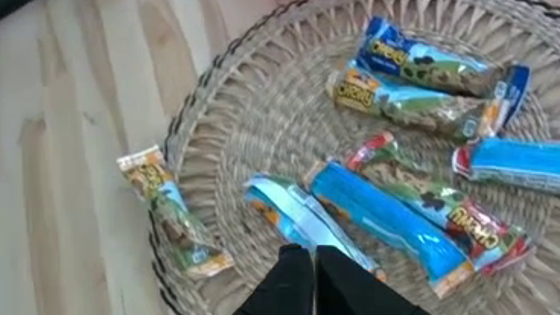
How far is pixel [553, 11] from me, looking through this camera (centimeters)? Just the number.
37.7
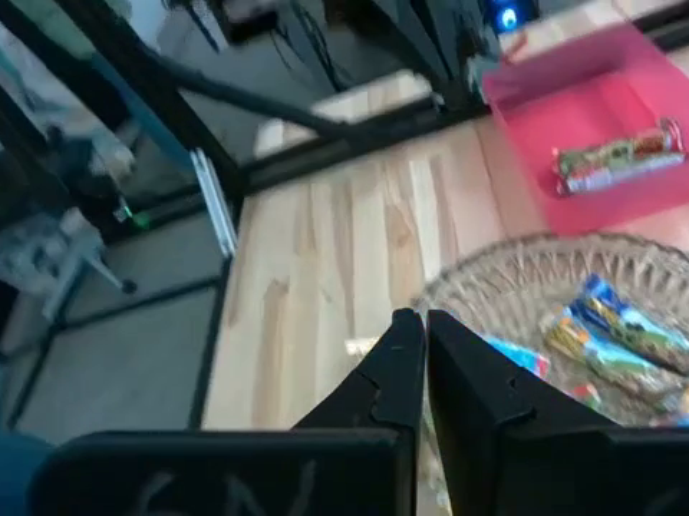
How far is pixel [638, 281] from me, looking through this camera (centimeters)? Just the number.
40.5
